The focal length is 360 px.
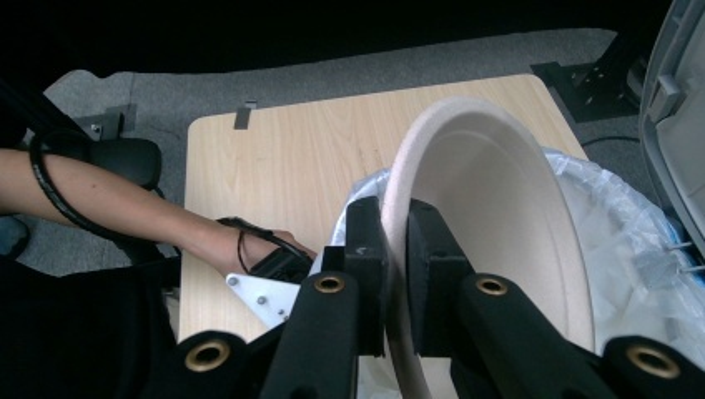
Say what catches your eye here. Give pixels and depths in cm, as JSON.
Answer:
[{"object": "bag", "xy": [624, 231], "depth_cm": 22.9}]

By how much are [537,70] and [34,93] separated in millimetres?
1833

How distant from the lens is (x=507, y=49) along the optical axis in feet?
5.11

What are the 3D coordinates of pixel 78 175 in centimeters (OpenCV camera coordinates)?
(-29.9, -2.6, 39.3)

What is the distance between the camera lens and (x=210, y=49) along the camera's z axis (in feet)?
4.03

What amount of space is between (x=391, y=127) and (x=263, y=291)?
36.4cm

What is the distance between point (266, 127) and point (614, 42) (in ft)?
4.79

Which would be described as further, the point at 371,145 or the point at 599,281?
the point at 371,145

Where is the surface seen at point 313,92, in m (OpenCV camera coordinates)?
(-0.155, -0.430, 1.451)

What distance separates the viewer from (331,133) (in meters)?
0.57

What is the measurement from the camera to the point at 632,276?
0.738 ft

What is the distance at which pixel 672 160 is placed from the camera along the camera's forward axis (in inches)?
8.18

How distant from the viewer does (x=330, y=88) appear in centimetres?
145.8

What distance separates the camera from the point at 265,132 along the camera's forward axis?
56.9 cm

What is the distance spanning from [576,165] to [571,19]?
152.3 centimetres

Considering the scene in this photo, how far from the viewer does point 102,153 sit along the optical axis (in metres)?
0.49

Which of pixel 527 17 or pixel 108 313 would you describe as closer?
pixel 108 313

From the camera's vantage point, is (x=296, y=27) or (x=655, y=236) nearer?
(x=655, y=236)
